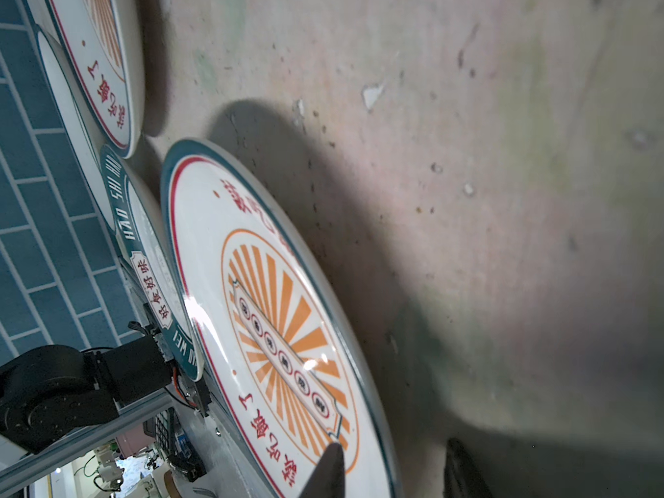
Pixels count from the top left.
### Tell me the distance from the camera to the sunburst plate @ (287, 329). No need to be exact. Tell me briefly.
Estimated at 5 in.

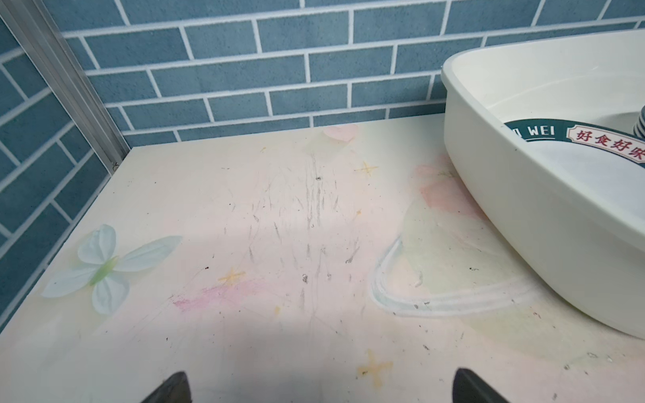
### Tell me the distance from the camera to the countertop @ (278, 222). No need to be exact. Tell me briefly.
Estimated at 11 in.

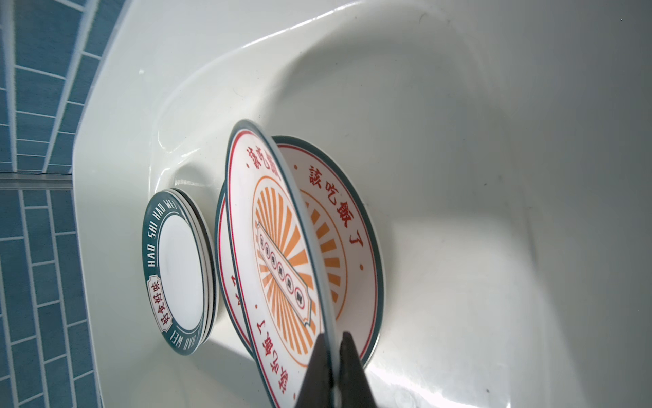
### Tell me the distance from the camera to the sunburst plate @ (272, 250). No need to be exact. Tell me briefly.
Estimated at 6 in.

